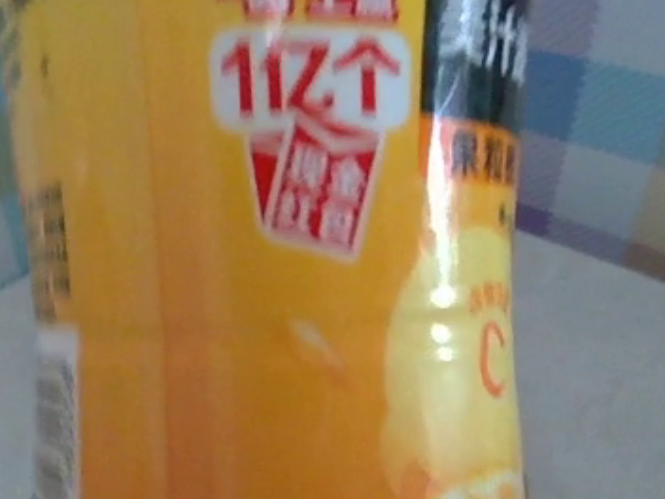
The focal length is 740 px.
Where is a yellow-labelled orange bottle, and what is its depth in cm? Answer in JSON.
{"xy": [263, 70], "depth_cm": 6.4}
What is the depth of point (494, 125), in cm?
7.3
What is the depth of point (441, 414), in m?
0.070
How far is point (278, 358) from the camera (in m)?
0.066
